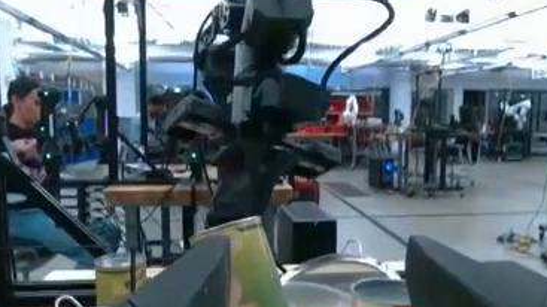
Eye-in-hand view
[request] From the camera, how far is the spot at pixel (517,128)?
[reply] 5.771 metres
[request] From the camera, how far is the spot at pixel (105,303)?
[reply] 0.636 metres
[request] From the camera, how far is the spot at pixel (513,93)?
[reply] 5.813 metres
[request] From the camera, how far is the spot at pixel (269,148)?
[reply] 0.481 metres
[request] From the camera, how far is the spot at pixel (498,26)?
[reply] 5.602 metres
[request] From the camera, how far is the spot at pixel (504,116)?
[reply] 5.746 metres
